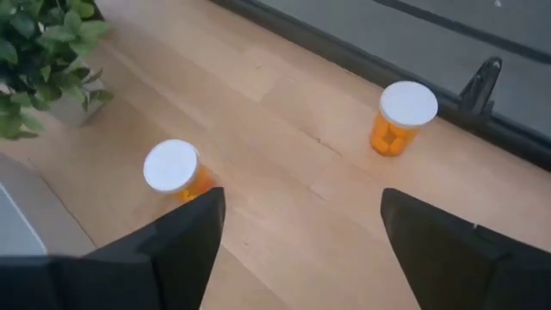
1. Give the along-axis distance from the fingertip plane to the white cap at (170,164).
Around 117 mm.
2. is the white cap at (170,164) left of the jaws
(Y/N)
Y.
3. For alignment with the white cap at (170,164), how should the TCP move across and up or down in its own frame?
96 mm to the left / 31 mm down.
